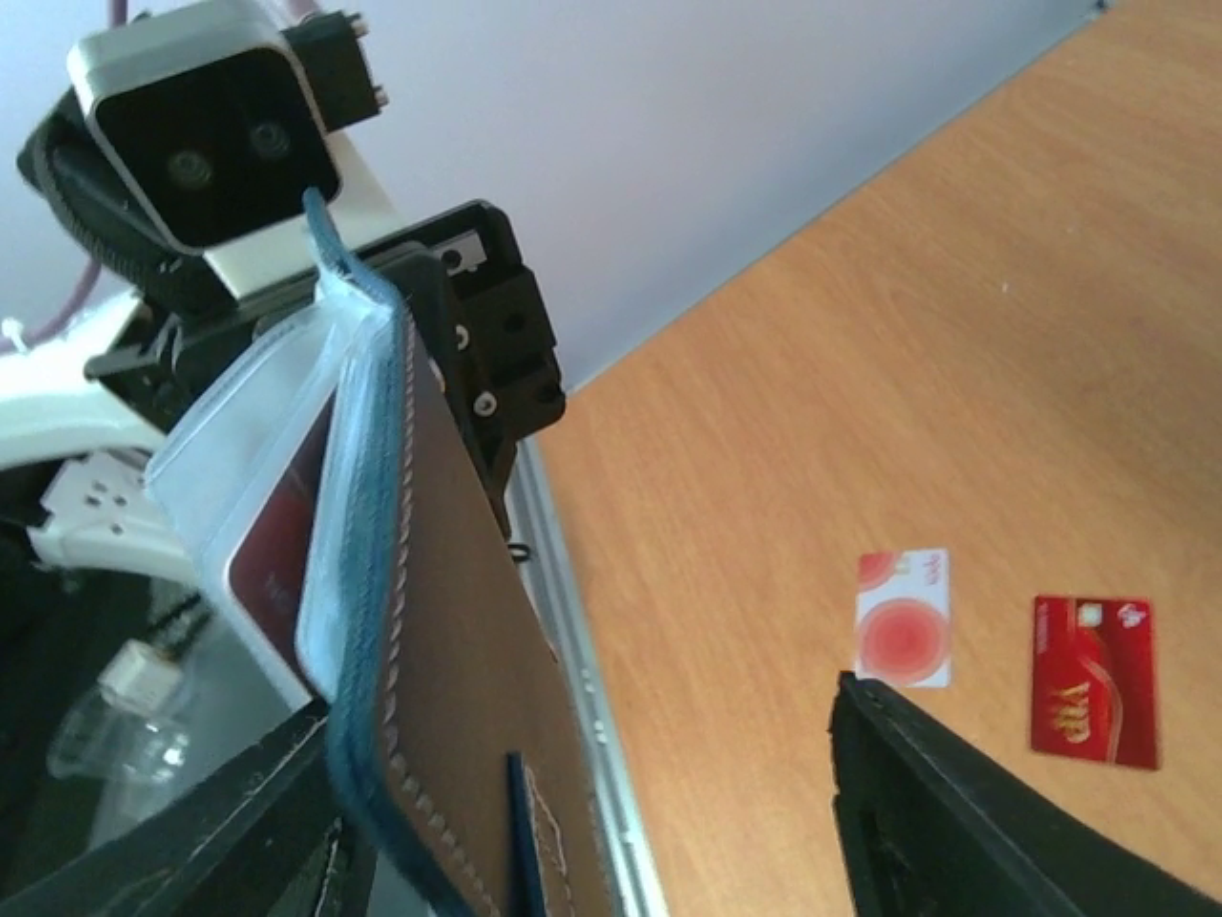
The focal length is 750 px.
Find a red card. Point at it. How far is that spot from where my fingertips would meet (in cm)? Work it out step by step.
Where the fingertips would meet: at (610, 719), depth: about 9.5 cm
Red card: at (1093, 667), depth: about 37.8 cm
Forward = object depth - fingertip depth = 37.8 - 9.5 = 28.3 cm
Right of the fingertips: about 24.7 cm
Down from the fingertips: about 7.5 cm
Distance = sqrt(forward^2 + right^2 + down^2) = sqrt(28.3^2 + 24.7^2 + 7.5^2) = 38.3 cm
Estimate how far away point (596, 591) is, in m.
0.597
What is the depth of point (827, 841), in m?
0.404
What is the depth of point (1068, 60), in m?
0.624
